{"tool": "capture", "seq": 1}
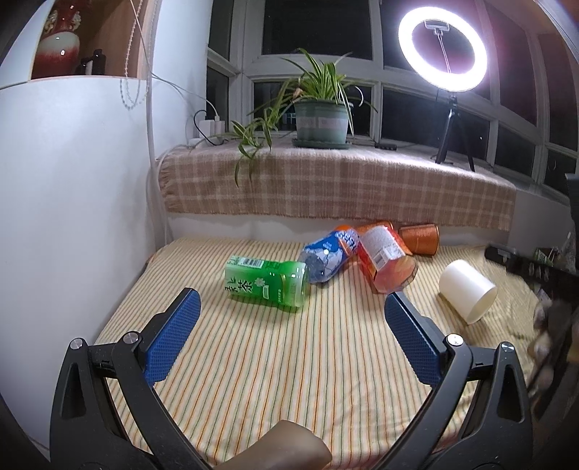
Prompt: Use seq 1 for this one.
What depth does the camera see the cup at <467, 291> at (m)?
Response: 0.248

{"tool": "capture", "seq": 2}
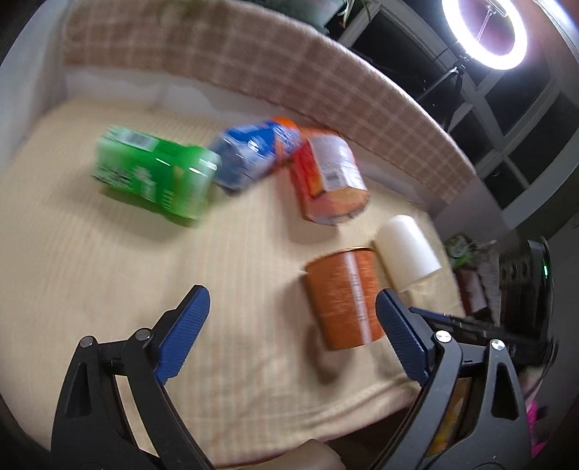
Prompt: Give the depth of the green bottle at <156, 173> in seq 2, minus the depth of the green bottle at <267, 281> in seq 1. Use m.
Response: -0.147

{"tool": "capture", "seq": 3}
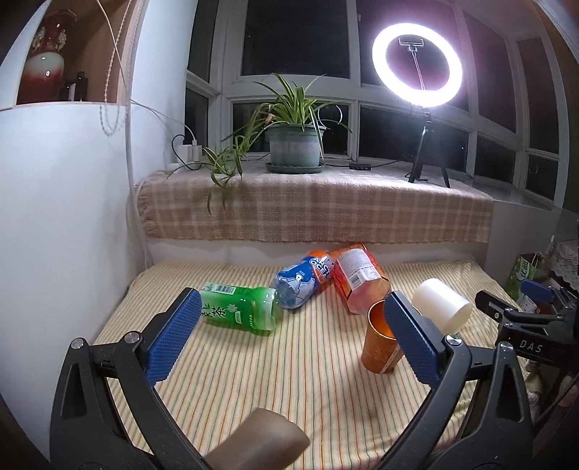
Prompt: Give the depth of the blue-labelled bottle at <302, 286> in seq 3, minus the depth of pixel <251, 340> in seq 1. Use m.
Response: 0.093

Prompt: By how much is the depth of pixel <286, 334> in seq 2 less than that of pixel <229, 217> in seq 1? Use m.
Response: 0.296

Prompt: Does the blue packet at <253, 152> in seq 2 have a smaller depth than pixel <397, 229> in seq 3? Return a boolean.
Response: true

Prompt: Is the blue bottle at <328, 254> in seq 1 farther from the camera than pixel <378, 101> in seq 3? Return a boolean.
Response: false

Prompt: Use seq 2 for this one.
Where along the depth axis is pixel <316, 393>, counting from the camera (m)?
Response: 0.165

